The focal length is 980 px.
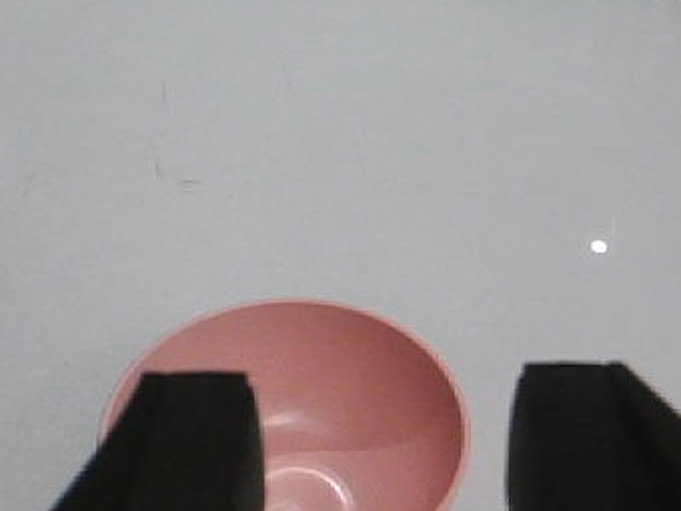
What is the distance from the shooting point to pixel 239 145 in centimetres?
61.4

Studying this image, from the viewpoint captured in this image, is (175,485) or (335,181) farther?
(335,181)

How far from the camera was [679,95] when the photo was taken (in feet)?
2.21

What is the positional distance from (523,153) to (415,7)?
0.725ft

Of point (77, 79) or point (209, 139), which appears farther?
point (77, 79)

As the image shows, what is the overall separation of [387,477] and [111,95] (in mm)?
371

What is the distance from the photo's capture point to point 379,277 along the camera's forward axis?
0.52 m

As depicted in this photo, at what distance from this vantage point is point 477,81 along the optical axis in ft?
2.25

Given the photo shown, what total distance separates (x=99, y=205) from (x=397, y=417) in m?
0.24

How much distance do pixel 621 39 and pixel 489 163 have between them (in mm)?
214

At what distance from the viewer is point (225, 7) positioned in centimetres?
77.0

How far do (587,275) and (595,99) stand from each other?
0.19 meters

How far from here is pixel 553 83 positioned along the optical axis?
68.5 cm

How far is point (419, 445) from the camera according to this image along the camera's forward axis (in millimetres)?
384

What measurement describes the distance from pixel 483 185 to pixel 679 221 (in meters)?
0.11

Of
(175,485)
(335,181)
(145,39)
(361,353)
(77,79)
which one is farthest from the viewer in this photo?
(145,39)

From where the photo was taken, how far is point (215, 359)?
40.5 cm

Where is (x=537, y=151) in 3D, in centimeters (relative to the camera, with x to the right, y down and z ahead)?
(12.4, -6.5, 61.5)

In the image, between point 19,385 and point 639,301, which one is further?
point 639,301

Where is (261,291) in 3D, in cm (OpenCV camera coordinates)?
(-4.0, 1.8, 50.6)

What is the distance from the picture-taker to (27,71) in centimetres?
68.2

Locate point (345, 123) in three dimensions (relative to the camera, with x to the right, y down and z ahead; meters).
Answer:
(0.003, -0.086, 0.636)

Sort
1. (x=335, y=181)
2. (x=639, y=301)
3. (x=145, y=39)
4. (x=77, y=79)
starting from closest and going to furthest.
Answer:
(x=639, y=301) → (x=335, y=181) → (x=77, y=79) → (x=145, y=39)
